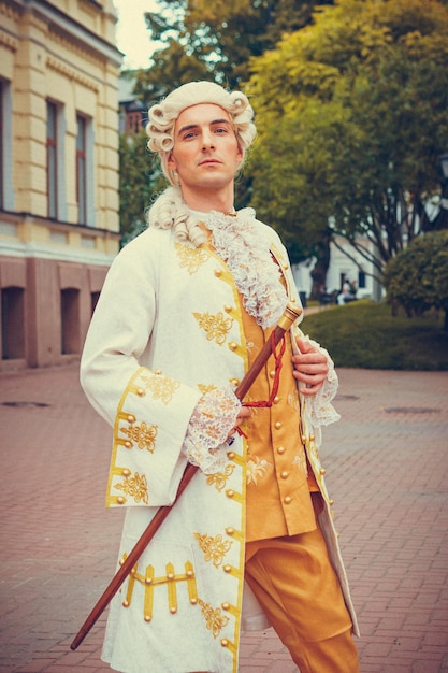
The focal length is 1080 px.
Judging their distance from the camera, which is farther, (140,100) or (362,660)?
(140,100)

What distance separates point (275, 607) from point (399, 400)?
43.4 feet

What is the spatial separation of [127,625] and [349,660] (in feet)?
2.21

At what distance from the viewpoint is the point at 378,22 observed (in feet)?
106

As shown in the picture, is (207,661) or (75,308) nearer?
(207,661)

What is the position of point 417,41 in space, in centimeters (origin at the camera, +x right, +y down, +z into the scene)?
(550, -838, 3080)

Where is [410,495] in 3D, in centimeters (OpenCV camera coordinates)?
(146, 123, 844)

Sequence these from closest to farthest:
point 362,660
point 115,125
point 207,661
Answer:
point 207,661
point 362,660
point 115,125

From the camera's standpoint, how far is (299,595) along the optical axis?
3.20 metres

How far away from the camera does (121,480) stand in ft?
10.3

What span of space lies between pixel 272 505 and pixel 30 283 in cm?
1794

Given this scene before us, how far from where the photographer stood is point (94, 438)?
12.0 metres

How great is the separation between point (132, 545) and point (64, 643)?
75.5 inches

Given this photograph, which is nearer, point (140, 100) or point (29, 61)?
point (29, 61)

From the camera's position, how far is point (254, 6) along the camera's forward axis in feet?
130

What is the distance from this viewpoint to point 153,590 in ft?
10.2

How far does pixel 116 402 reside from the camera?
3.13 metres

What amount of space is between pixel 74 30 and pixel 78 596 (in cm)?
1899

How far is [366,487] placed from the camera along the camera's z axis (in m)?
8.81

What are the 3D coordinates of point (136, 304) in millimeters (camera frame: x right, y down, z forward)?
(-253, -92, 3152)

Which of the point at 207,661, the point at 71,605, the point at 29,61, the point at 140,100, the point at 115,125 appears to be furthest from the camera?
the point at 140,100

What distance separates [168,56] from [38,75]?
1805 centimetres

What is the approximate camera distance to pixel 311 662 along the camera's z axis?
3.22 m
